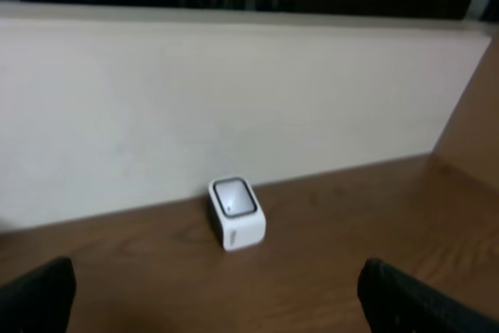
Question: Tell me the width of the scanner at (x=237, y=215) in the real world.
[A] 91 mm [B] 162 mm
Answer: A

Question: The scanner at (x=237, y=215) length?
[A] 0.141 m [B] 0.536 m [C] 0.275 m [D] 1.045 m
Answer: A

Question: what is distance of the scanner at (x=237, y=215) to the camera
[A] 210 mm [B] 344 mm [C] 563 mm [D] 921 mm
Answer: C

